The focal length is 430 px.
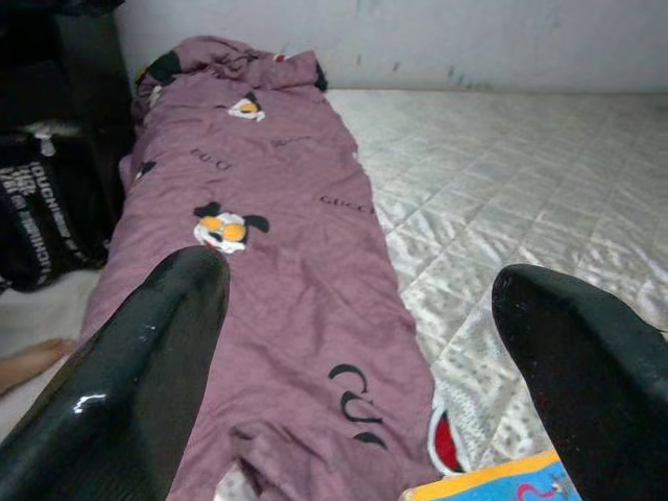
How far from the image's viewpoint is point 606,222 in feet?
2.610

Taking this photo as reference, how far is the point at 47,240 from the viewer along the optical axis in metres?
1.003

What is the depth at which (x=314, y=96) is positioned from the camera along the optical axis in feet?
3.628

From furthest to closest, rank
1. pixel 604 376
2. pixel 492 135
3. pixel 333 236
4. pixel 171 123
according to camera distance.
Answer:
pixel 492 135
pixel 171 123
pixel 333 236
pixel 604 376

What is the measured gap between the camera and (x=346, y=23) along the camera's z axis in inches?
47.38

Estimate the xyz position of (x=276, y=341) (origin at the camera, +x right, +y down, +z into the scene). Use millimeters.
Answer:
(-71, 109, 494)

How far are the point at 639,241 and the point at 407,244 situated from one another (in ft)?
1.416

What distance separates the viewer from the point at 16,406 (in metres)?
0.836

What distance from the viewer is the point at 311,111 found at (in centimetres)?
102.3

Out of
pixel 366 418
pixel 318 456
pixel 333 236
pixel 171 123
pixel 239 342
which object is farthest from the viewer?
pixel 171 123

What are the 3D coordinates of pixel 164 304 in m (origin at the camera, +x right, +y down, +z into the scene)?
(-0.029, 0.009, 0.071)

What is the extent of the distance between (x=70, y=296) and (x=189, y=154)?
54.6 cm

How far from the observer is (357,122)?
109.2 centimetres

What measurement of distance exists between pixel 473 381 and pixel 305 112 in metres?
0.751

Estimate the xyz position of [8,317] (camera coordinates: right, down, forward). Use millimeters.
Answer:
(-778, 163, 997)

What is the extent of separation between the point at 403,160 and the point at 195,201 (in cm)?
46.2

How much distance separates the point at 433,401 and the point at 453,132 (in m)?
0.826

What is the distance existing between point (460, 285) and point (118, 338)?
0.608 meters

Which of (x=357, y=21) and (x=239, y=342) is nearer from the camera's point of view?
(x=239, y=342)

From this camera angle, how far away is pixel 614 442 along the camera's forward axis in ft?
0.207

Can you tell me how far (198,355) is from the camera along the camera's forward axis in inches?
3.29

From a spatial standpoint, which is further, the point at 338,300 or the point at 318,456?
the point at 338,300

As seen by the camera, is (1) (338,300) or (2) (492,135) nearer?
(1) (338,300)
